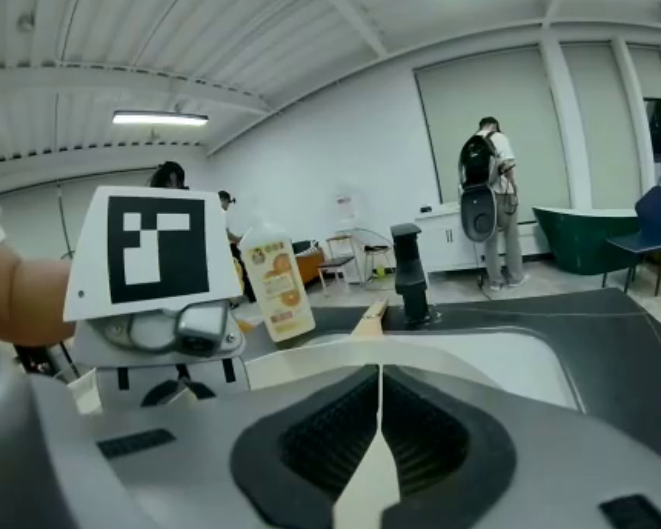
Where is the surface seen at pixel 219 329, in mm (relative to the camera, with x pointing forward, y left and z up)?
(124, 62, -35)

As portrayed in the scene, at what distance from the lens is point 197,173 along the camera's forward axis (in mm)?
4433

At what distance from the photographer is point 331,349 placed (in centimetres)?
33.0

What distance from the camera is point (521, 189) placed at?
2.049 metres

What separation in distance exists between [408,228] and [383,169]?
9.100 feet

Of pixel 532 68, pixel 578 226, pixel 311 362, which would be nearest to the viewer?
pixel 311 362

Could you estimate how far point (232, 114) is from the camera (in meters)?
3.500

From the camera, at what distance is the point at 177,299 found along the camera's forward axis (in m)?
0.117

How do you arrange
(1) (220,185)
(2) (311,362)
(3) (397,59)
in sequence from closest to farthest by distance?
(2) (311,362) → (3) (397,59) → (1) (220,185)

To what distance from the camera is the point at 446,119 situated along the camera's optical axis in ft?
7.508

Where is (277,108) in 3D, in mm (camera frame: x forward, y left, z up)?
(3232, 914, 2384)

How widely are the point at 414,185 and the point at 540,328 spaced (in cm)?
277.0

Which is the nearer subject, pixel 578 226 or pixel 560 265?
pixel 578 226

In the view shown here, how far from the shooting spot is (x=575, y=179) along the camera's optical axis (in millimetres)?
1540

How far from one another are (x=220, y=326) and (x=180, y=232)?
5.4cm

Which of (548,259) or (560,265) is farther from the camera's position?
(548,259)

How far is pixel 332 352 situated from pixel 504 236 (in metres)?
2.133

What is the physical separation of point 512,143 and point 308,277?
3.214 metres

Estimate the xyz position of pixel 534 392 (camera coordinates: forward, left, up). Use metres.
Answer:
(0.185, -0.228, -0.158)

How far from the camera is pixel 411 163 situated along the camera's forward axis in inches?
103.60

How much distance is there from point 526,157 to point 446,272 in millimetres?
1720

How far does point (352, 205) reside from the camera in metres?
3.142

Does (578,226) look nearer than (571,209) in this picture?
Yes
